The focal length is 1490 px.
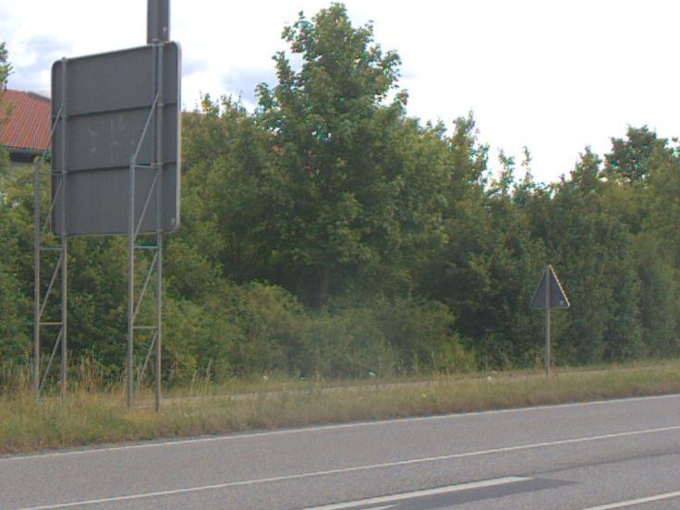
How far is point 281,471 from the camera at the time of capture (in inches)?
562

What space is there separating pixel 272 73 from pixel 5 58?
20.8ft

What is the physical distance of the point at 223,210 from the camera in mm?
34840

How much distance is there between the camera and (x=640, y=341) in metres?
42.7

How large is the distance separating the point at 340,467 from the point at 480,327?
24395mm

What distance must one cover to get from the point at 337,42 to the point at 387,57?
73.6 inches

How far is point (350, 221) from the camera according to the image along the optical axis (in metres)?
34.8

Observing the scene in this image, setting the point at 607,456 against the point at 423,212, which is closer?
the point at 607,456

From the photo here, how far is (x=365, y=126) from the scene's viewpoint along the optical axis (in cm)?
3454

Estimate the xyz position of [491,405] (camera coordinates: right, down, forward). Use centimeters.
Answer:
(231, 219, 2329)

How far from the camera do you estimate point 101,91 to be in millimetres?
20563

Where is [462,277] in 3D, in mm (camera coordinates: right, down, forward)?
(3114, 551, 38853)

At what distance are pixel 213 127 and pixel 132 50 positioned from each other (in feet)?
59.8

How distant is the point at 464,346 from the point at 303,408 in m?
16.4

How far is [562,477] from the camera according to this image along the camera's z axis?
1372 cm

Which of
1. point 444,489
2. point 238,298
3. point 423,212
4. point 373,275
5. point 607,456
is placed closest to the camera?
point 444,489

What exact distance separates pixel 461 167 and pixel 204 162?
6.98 m

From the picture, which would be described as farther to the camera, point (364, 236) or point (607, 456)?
point (364, 236)

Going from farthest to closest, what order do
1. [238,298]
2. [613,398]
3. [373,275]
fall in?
[373,275] → [238,298] → [613,398]

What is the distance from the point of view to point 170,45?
19.7m

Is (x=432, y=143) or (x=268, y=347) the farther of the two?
(x=432, y=143)

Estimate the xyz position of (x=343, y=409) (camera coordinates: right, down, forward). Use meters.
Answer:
(0.04, 2.02, 20.53)

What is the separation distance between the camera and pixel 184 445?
16973mm
